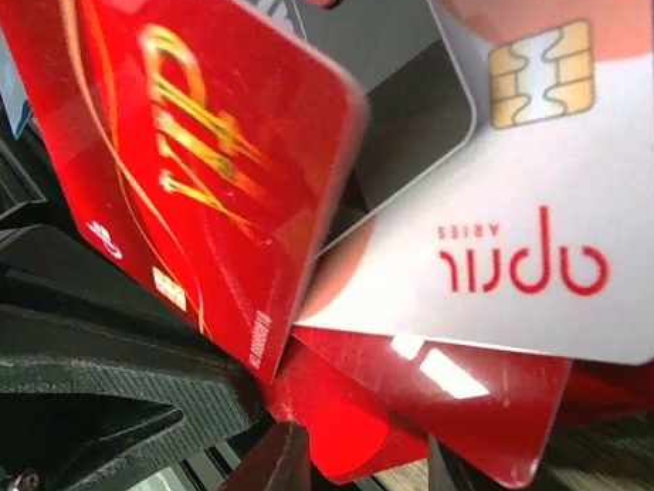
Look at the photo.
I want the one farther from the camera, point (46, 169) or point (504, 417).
Point (46, 169)

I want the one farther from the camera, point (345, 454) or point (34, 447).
Point (34, 447)

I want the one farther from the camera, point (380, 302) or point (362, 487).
Point (362, 487)

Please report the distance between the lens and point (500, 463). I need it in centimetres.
Around 7 centimetres

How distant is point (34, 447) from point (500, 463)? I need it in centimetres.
Around 12 centimetres

